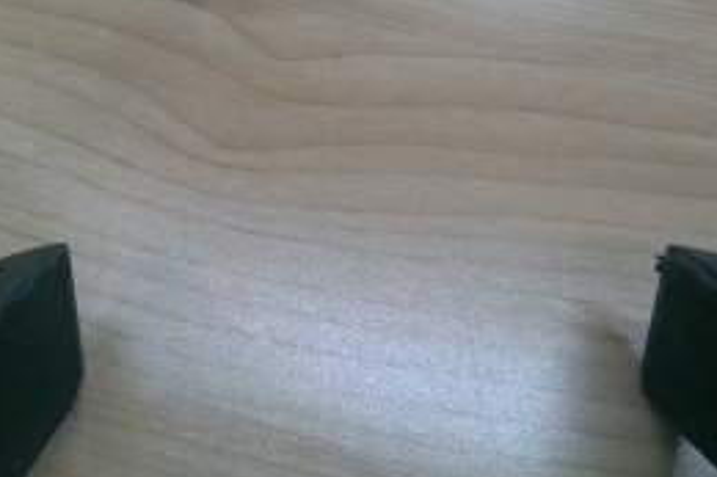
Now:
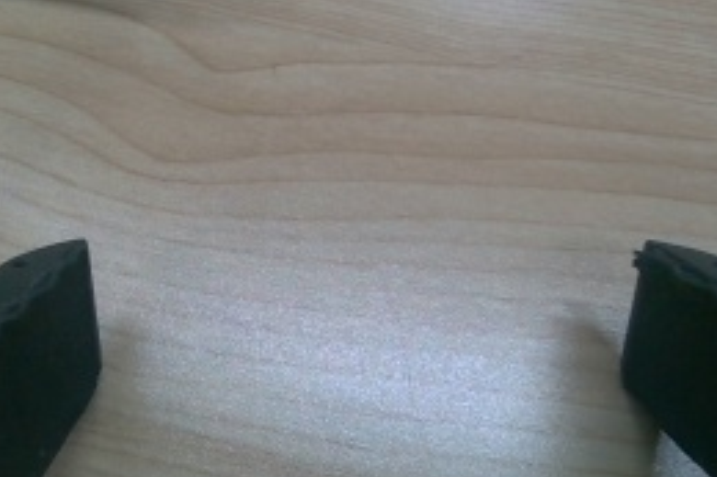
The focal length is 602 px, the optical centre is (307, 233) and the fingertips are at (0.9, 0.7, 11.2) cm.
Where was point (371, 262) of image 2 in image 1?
[437, 257]
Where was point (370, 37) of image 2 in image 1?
[434, 29]
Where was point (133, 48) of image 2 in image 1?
[195, 33]
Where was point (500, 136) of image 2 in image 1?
[567, 134]
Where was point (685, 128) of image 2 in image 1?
out of view
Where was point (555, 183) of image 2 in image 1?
[624, 184]
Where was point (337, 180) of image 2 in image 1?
[402, 173]
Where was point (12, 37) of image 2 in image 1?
[72, 18]
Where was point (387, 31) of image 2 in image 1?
[451, 24]
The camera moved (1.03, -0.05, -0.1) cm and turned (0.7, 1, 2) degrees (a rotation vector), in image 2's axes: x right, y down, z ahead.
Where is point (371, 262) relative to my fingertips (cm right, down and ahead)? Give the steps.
In image 1: (437, 257)
Lens distortion: small
With the camera's turn undone = (437, 257) rotated by (-0.7, -1, -2) degrees = (427, 260)
Parallax in x = 427 - 371 = 56 px
Pixels from centre = 427 - 307 = 120 px
Depth = (focal length * move right - pixels from centre * move ahead) / parallax = (602 * 1.03 - 120 * (-0.1)) / 56 = (620.06 - (-12)) / 56 = 632.06 / 56 = 11.3 cm
Right of the camera = (x - centre x) * depth / focal length = (371 - 307) * 11.3 / 602 = 1.2 cm
Down from the camera = (y - centre y) * depth / focal length = (262 - 233) * 11.3 / 602 = 0.5 cm
From the fingertips = (right, down, depth) - fingertips = (1.2, 0.5, 11.3) - (0.9, 0.7, 11.2) = (0.3, -0.2, 0.1) cm
Between the fingers? yes
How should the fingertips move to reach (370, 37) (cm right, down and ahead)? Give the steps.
In image 1: (434, 29)
Lens distortion: small
With the camera's turn undone = (434, 29) rotated by (-0.7, -1, -2) degrees = (416, 34)
Parallax in x = 416 - 370 = 46 px
Pixels from centre = 416 - 307 = 109 px
Depth = (focal length * move right - pixels from centre * move ahead) / parallax = (602 * 1.03 - 109 * (-0.1)) / 46 = (620.06 - (-10.9)) / 46 = 630.96 / 46 = 13.7 cm
Right of the camera = (x - centre x) * depth / focal length = (370 - 307) * 13.7 / 602 = 1.4 cm
Down from the camera = (y - centre y) * depth / focal length = (37 - 233) * 13.7 / 602 = -4.5 cm
From the fingertips = (right, down, depth) - fingertips = (1.4, -4.5, 13.7) - (0.9, 0.7, 11.2) = (0.5, -5.2, 2.5) cm
Between the fingers? no
